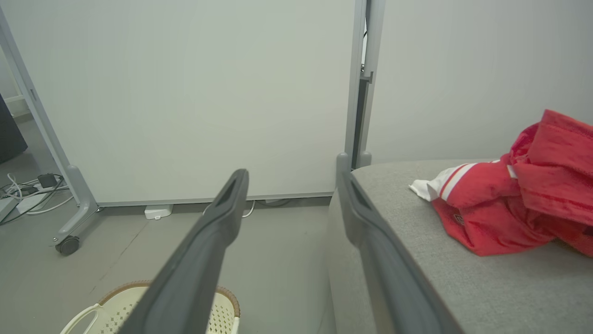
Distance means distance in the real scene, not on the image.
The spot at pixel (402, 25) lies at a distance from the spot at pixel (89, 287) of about 45 inches.
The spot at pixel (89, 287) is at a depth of 24 inches.
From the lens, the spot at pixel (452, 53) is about 25 inches away.
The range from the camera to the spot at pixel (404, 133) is 30 inches.
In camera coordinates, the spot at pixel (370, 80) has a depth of 26 inches.
